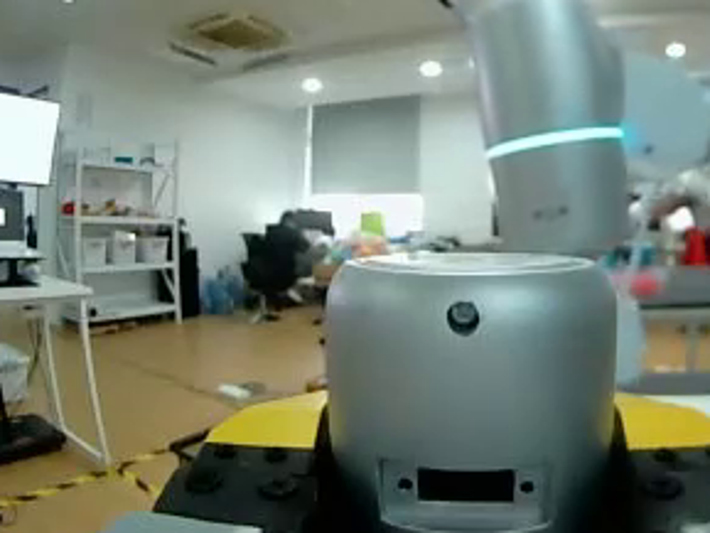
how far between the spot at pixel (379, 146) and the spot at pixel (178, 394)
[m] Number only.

3.85

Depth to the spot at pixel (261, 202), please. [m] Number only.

6.20

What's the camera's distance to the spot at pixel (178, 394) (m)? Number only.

2.92

